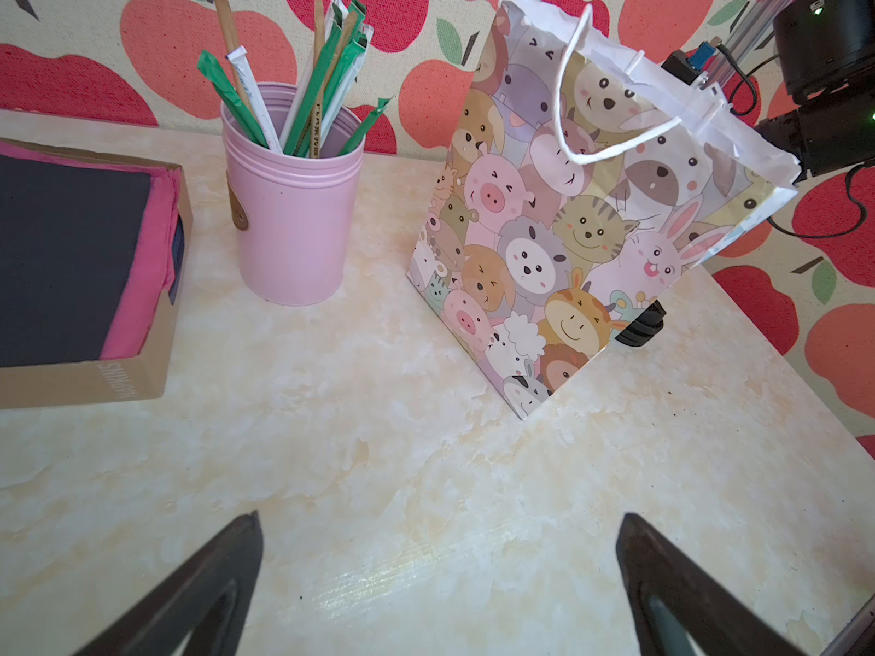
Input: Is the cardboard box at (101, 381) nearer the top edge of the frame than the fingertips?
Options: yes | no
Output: yes
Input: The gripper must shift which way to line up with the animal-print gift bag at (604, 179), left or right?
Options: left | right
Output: right
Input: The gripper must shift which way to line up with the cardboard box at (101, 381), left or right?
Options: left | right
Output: left
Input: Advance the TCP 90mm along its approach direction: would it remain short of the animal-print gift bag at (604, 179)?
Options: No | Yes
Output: Yes
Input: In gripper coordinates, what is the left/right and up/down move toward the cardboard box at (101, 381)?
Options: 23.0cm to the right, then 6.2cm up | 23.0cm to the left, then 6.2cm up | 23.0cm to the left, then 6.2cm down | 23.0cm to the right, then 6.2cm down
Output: 23.0cm to the left, then 6.2cm down
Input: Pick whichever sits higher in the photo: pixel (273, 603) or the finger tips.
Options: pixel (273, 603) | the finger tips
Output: the finger tips
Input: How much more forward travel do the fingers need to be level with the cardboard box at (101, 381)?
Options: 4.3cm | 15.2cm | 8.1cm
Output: 15.2cm
